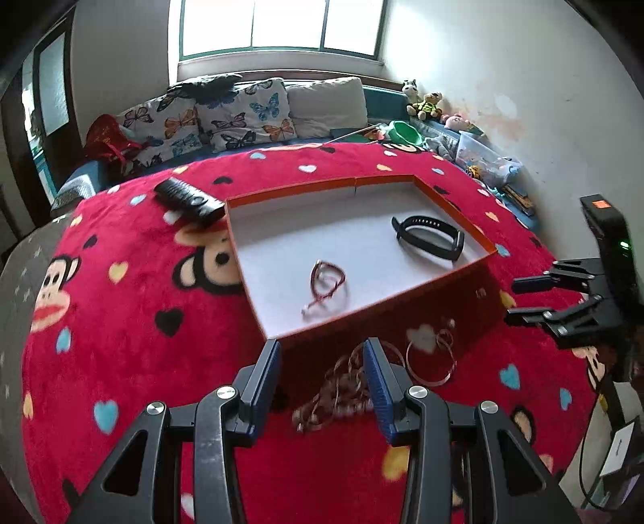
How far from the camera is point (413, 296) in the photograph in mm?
222

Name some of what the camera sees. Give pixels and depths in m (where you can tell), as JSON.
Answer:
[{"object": "metal bangle", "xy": [431, 363]}, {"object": "orange tray", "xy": [362, 306]}, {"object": "springy black wristband", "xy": [429, 238]}, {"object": "soft red cord bracelet", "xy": [328, 282]}, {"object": "red blanket", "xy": [133, 323], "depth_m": 0.191}]

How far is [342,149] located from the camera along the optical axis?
48.2 cm

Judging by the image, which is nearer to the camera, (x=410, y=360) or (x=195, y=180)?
(x=410, y=360)

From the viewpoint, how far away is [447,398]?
17.5 cm

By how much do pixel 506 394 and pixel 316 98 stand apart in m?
1.826

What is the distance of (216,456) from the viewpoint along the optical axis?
0.158 feet

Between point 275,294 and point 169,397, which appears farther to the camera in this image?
point 275,294

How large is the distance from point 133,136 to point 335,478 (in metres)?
1.730

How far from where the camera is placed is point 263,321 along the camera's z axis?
0.208m

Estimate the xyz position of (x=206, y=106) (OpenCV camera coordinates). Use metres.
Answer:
(-0.730, -1.090, 1.142)

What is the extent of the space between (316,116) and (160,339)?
1.731 metres

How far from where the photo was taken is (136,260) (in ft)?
0.787

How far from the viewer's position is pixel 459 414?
6.7 centimetres

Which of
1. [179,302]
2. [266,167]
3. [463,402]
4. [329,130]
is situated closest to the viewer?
[463,402]

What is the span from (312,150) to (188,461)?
1.740ft

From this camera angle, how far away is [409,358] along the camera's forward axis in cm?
19.9

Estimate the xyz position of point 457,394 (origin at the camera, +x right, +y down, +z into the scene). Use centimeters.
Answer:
(11.9, 10.0, 17.8)
